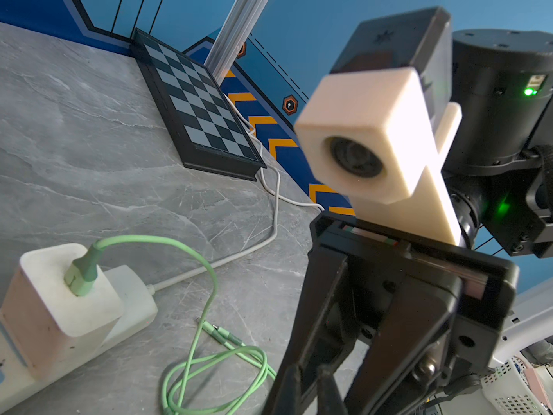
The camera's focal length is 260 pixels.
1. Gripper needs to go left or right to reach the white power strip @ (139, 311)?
left
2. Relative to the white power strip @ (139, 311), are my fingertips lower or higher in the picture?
lower
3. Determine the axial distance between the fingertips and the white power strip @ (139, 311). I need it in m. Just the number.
0.104
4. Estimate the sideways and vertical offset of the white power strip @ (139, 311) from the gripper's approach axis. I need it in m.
left 0.142 and down 0.067
